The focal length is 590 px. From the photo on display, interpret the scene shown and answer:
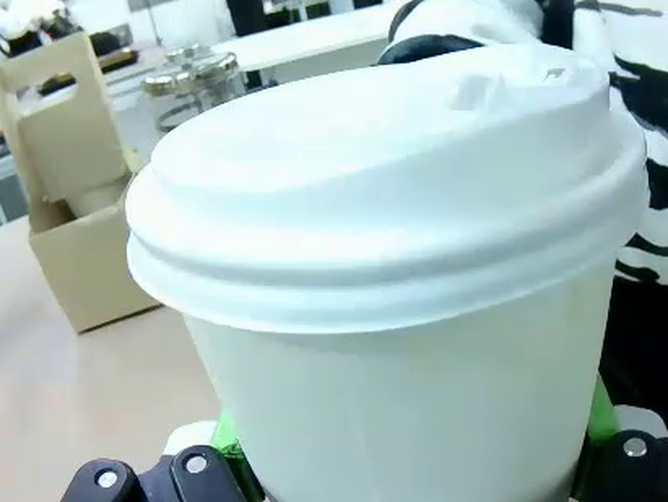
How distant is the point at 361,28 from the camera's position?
1.61m

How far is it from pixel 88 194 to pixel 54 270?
0.11m

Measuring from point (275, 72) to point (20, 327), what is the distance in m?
1.12

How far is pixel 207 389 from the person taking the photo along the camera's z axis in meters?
0.38

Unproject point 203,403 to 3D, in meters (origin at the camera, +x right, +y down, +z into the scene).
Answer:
(-0.083, 0.097, 0.363)

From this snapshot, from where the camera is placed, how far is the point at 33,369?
43.3 cm

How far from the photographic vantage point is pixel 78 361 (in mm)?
433

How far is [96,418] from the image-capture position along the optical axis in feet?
1.21

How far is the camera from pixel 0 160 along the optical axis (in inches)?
71.56

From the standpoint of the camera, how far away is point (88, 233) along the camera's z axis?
0.43 meters

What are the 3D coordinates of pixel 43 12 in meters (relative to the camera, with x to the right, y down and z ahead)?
(-1.085, -0.850, 1.870)

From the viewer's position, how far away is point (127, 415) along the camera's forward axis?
367 mm

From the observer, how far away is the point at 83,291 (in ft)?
1.49

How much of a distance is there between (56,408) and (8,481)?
71mm

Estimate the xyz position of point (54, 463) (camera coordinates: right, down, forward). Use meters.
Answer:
(-0.180, 0.137, 0.335)
